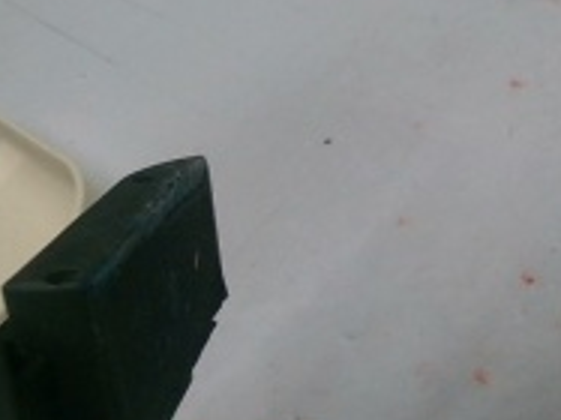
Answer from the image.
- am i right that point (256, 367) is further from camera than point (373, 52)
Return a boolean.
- False
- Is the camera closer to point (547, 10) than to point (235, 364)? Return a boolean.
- False
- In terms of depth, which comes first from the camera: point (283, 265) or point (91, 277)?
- That would be point (91, 277).
